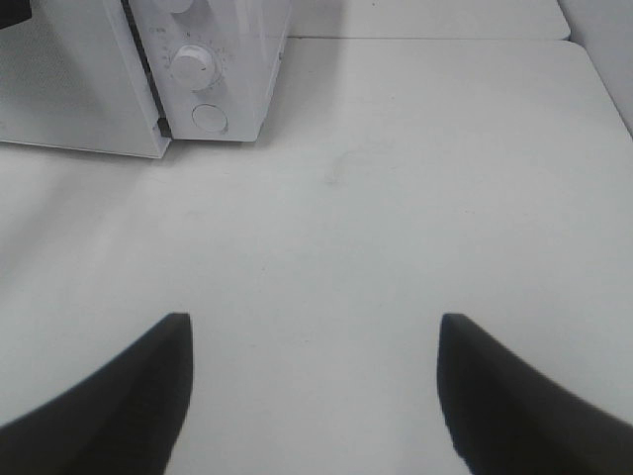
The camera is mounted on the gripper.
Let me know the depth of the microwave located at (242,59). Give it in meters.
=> 0.456 m
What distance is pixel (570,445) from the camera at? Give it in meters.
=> 0.068 m
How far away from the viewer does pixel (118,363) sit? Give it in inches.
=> 3.6 in
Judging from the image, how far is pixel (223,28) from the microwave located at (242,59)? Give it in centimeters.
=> 3.3 cm
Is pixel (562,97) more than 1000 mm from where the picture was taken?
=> No
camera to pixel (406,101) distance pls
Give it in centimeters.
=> 59.0 cm
